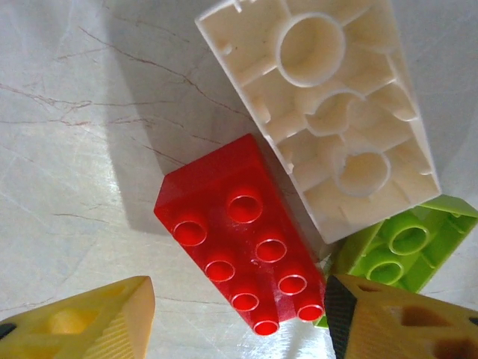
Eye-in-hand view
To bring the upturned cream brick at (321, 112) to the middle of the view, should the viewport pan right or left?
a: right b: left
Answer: a
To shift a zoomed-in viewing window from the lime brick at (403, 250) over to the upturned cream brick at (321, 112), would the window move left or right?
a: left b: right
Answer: a
